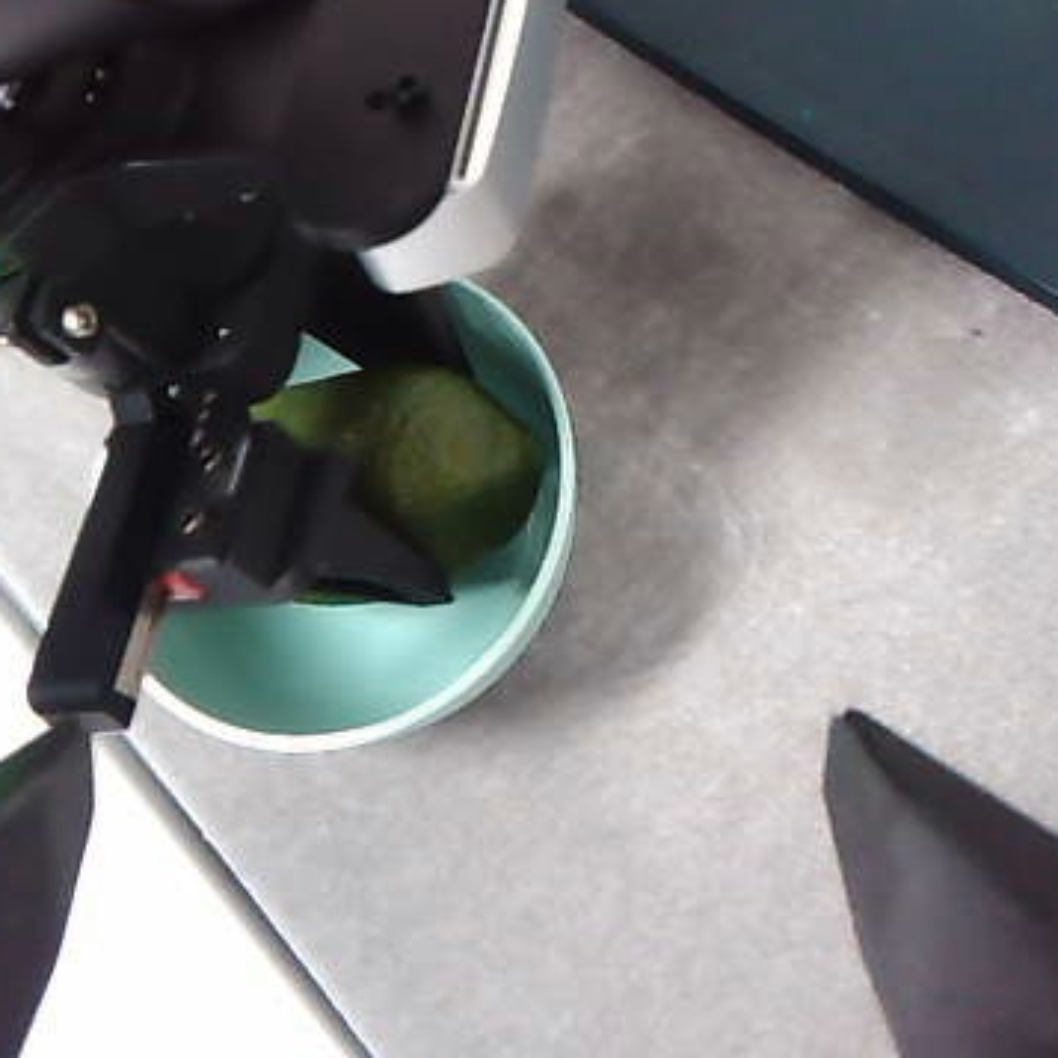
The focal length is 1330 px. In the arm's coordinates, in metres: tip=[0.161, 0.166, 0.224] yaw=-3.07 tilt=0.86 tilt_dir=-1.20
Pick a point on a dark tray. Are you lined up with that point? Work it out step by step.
Dark tray: at (970, 13)
Where the gripper would land if lowered straight down: (756, 944)
Gap right in the picture: about 0.079 m
Gap up in the picture: about 0.231 m
Picture right, in the arm's axes = (cos(yaw), sin(yaw)) = (cos(-3.07), sin(-3.07)) = (-0.997, -0.072)
Picture up, in the arm's axes = (-sin(yaw), cos(yaw)) = (0.072, -0.997)
Move = gap right * picture right + gap up * picture up = 0.079 * (-0.997, -0.072) + 0.231 * (0.072, -0.997) = (-0.062, -0.236) m
Target = tip + move = (0.161, 0.166) + (-0.062, -0.236) = (0.099, -0.070) m
Length of the move = sqrt((-0.062)^2 + (-0.236)^2) = 0.244 m
Lined up (within 0.02 m)? 0.244 >= 0.02, so no
